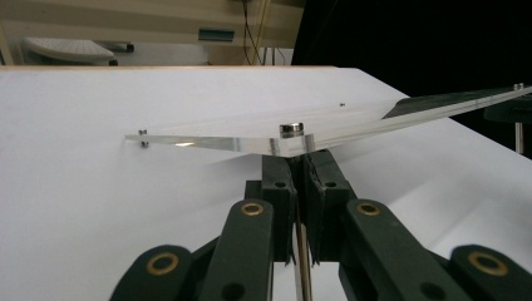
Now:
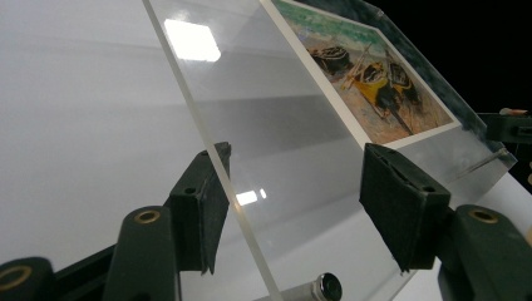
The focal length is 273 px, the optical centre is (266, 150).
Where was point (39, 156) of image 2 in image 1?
[95, 239]
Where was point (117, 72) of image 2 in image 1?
[148, 161]
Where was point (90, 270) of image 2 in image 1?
on the gripper
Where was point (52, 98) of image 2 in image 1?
[101, 192]
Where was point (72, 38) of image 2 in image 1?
[113, 143]
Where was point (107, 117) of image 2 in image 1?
[143, 199]
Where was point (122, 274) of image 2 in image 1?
on the gripper
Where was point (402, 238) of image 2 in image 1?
on the gripper
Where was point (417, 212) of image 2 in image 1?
on the gripper
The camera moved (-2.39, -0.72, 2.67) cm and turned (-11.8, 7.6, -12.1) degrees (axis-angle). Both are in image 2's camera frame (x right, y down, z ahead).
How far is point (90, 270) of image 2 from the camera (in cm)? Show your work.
Match in image 1: it moves with the camera, so can't triangulate
Depth by eye ≈ 6.0 cm
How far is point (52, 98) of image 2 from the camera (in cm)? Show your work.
Match in image 1: (101, 192)
Lens distortion: small
Without the rotation = (101, 192) rotated by (11.8, -7.6, 12.1) degrees = (47, 94)
Parallax in x = 47 - 52 = -5 px, too small to triangulate
Depth by eye ≈ 16.2 cm
